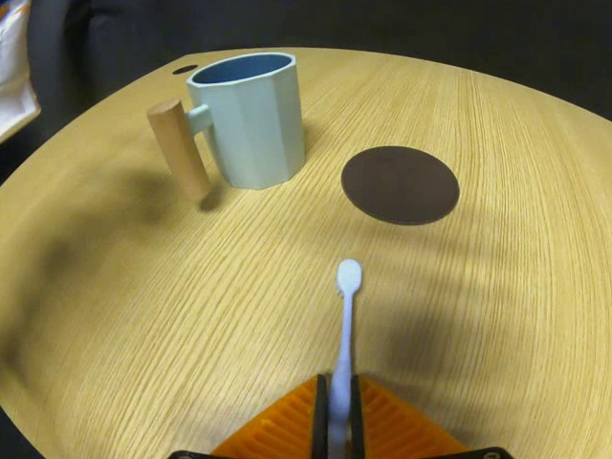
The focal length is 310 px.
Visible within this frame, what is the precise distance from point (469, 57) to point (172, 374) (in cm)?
62.8

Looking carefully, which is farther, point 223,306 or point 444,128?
point 444,128

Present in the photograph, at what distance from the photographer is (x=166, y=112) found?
148 mm

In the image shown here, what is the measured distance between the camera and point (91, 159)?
12.41 inches

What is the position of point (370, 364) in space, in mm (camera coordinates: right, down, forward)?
(33, 80, 142)

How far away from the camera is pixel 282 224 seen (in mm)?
211

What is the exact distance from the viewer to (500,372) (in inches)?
5.01

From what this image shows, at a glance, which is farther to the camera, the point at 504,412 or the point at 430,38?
the point at 430,38

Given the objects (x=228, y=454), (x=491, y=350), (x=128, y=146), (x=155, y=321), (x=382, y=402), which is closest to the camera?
(x=228, y=454)

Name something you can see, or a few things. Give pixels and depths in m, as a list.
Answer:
- toothbrush (344,329): 0.151 m
- wooden handle (179,149): 0.170 m
- coaster (400,185): 0.226 m
- cup (248,120): 0.186 m

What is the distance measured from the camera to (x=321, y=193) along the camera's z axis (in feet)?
0.745

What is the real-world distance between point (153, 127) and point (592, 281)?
325 millimetres

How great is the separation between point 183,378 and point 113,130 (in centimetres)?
39.6

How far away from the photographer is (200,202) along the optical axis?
0.769ft

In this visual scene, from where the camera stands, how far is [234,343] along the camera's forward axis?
0.515ft

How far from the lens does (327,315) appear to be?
0.164 metres

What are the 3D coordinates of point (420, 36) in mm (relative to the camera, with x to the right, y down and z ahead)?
(190, -398, 416)
